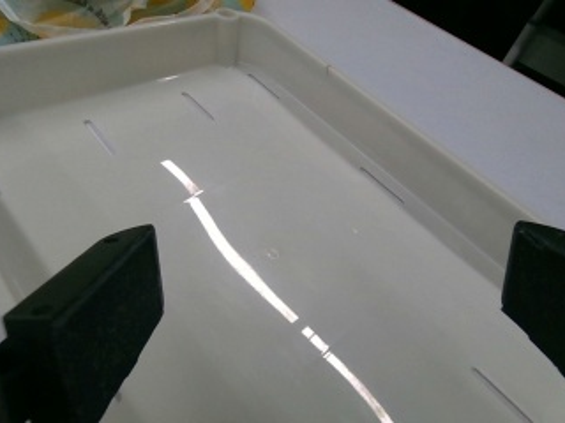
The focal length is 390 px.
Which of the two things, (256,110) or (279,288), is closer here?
(279,288)

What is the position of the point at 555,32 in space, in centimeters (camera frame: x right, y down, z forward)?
(105.0, -69.0, 141.9)

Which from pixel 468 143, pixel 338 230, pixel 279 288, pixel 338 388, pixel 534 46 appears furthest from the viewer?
pixel 534 46

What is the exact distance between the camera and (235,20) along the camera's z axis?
268 millimetres

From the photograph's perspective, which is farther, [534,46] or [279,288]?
[534,46]

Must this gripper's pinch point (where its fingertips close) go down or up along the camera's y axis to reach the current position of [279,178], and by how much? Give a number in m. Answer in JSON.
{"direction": "up", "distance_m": 0.025}

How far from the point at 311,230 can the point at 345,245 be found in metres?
0.02

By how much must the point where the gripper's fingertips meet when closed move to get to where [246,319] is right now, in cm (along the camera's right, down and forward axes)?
(-2.9, 4.0, 5.4)

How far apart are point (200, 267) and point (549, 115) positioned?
0.35 meters

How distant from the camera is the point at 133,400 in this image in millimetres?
140

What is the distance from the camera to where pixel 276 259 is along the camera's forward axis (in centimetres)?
18.9

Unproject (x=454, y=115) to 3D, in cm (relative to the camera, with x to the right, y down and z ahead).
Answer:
(14.3, -8.0, 31.1)

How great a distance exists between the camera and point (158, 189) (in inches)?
7.99

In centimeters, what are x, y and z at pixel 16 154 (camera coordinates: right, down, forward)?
(-13.5, -2.9, 20.0)

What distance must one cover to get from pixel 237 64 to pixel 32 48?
132 millimetres

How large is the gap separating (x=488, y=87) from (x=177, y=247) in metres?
0.33

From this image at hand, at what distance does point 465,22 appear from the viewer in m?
1.55

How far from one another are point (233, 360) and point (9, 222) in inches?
4.62

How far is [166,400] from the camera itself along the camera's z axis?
142mm

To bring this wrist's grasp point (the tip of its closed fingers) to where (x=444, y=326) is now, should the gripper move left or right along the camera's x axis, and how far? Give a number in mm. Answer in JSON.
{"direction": "right", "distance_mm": 64}

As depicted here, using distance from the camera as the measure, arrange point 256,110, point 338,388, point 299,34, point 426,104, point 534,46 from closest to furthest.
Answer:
point 338,388
point 256,110
point 426,104
point 299,34
point 534,46

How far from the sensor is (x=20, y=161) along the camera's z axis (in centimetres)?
19.8

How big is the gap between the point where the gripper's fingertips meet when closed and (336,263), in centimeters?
8.6

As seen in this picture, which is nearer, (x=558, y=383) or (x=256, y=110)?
(x=558, y=383)

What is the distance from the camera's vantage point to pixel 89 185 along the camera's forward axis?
19.6cm

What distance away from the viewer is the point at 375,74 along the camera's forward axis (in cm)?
32.7

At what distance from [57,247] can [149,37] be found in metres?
0.14
